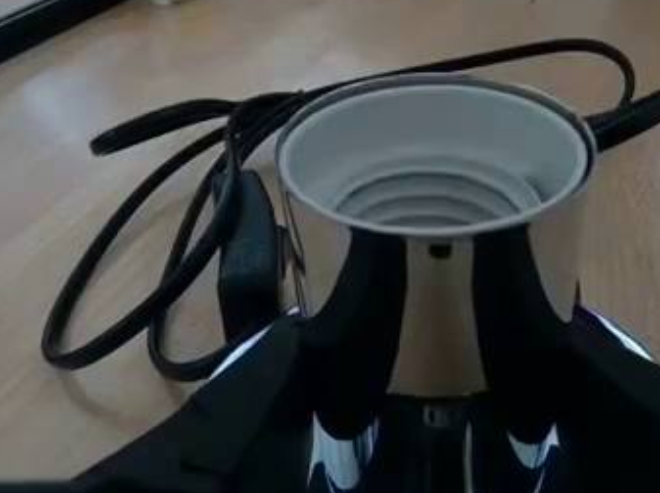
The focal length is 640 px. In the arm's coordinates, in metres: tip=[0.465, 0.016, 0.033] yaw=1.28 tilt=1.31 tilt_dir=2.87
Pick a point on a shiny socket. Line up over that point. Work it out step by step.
Shiny socket: at (431, 249)
Where the gripper would land: (431, 347)
Error right in the picture ≈ 0.001 m
Error up in the picture ≈ -0.020 m (measured in the arm's xy plane; from this camera angle, the point appears above the landing spot)
Picture right, in the arm's axes = (cos(yaw), sin(yaw)) = (cos(1.28), sin(1.28)) = (0.287, 0.958)
Picture up, in the arm's axes = (-sin(yaw), cos(yaw)) = (-0.958, 0.287)
Move = error right × picture right + error up × picture up = 0.001 × (0.287, 0.958) + (-0.020) × (-0.958, 0.287) = (0.019, -0.005) m
New position = tip + move = (0.465, 0.016) + (0.019, -0.005) = (0.484, 0.011) m
Distance to move = √(0.019² + (-0.005)²) = 0.01965 m
Lined up before the move (within 0.02 m)? 0.01965 < 0.02, so yes
